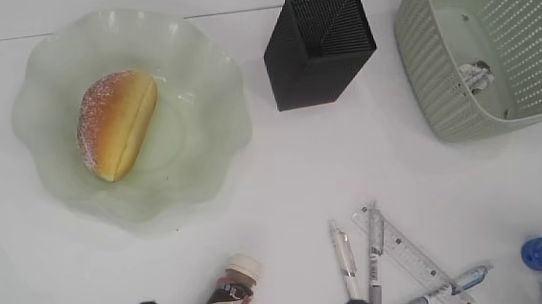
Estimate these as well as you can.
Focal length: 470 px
[request] What's the distance from my viewpoint to the bread at (119,105) (centimetres)? Roughly is fine. Just the number.
[reply] 44
[request] Please estimate the real-world length of the bread at (119,105), taking its longest visible dimension. [centimetres] Roughly is fine. Just the number.
[reply] 11
